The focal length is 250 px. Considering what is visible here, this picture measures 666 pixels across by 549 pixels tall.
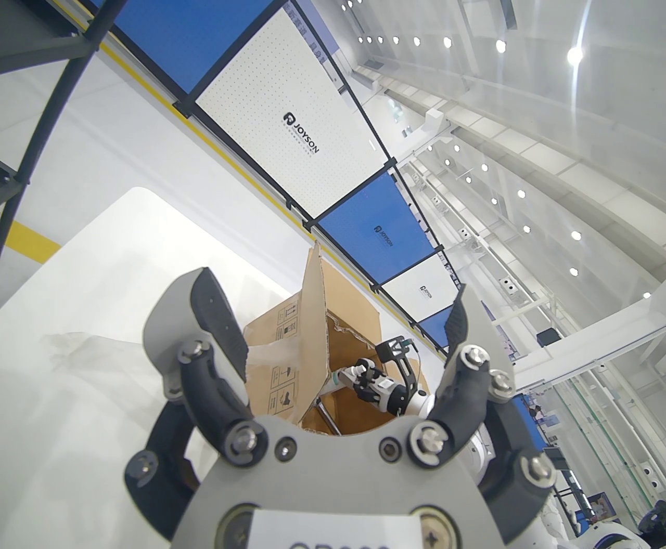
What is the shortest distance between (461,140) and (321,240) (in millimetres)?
6468

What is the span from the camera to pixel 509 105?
5392 mm

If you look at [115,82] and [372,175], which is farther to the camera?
[372,175]

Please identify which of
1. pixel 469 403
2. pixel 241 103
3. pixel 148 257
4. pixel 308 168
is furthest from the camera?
pixel 308 168

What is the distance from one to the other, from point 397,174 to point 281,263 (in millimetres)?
1464

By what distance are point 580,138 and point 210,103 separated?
636.5 centimetres

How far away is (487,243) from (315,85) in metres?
6.51

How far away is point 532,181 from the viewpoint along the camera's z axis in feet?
18.78

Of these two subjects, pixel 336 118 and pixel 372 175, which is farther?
pixel 372 175

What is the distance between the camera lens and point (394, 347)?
439 millimetres

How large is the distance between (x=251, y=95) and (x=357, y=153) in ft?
3.30

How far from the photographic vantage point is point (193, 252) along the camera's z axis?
0.51m

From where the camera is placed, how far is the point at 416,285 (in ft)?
11.70

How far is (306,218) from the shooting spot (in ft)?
8.87

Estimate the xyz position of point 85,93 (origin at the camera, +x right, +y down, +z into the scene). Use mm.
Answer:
(-1363, -973, 1195)

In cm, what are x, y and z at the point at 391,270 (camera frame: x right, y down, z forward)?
(71.3, -6.2, 334.6)

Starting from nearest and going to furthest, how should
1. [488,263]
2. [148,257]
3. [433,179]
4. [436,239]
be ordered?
[148,257]
[436,239]
[488,263]
[433,179]

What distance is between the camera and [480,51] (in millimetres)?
5137

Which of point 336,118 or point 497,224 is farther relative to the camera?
point 497,224

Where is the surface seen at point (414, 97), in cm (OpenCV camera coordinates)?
(222.2, -520.4, 708.6)

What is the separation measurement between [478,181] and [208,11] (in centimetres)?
742.0

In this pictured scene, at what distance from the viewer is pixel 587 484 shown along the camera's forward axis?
4.27 metres

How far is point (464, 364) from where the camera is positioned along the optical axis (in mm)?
79
